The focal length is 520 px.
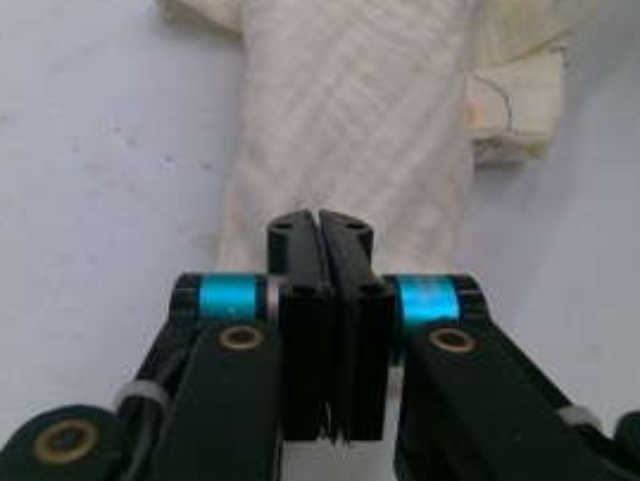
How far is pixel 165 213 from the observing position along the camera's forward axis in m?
0.170

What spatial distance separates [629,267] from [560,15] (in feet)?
0.339

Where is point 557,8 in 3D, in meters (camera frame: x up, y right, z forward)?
(0.092, 0.093, 0.212)

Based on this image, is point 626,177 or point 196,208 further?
point 626,177

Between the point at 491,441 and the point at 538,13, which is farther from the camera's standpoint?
the point at 538,13

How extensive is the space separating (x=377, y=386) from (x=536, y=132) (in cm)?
14.0

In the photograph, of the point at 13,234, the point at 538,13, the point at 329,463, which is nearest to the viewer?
the point at 329,463

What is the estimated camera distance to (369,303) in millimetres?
77

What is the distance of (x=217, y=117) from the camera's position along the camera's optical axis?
0.647ft

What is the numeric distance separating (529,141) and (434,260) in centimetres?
6.6

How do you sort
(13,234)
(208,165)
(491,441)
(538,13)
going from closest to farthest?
1. (491,441)
2. (13,234)
3. (208,165)
4. (538,13)

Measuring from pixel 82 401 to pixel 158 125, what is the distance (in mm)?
105

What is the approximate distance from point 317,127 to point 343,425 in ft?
0.332

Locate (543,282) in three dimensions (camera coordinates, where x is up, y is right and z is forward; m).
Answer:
(-0.013, 0.070, 0.173)

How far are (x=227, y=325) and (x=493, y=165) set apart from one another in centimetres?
15.3

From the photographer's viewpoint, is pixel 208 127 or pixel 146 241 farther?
pixel 208 127

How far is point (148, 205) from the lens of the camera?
0.171m

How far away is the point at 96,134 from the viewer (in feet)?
0.610

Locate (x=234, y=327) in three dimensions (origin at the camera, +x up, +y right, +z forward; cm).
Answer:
(-1.2, -1.2, 7.2)

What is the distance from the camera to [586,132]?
215 mm

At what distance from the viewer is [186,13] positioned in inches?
9.13

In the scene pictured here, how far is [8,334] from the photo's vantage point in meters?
0.141

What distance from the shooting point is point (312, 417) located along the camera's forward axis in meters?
0.080
